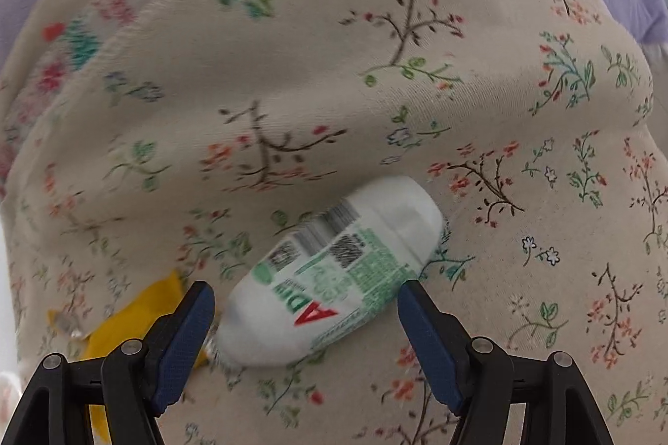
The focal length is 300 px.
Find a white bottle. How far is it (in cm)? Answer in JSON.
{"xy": [335, 269], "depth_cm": 12.2}
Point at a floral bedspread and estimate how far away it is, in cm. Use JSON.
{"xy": [404, 82], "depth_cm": 9.9}
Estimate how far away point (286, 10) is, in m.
0.091
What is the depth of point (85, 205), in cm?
12.2
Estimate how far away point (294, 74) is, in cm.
10.3
